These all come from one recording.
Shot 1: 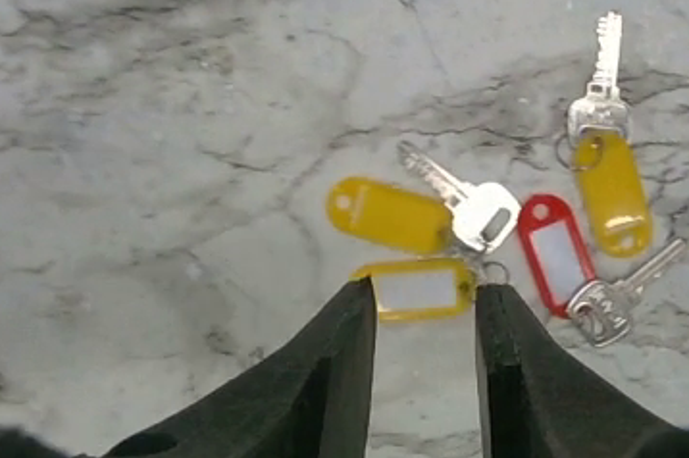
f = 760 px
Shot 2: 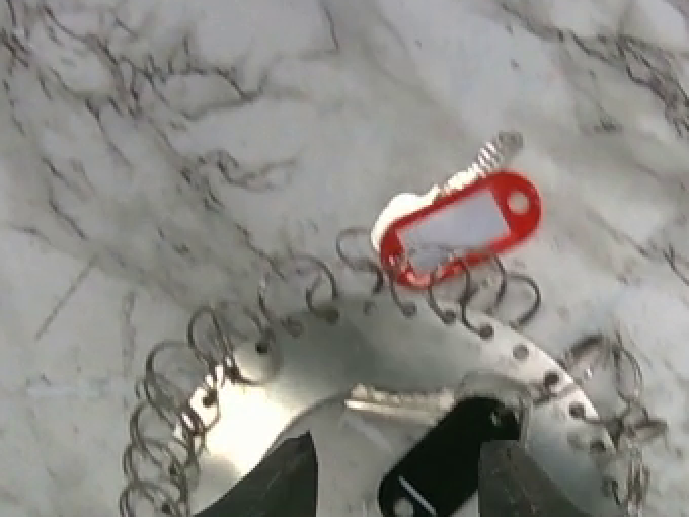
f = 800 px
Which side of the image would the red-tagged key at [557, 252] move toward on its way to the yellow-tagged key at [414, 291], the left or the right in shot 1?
left

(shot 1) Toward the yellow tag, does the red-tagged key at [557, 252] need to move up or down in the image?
up

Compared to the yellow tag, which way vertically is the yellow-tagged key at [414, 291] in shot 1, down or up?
down

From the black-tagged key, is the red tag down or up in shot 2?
up

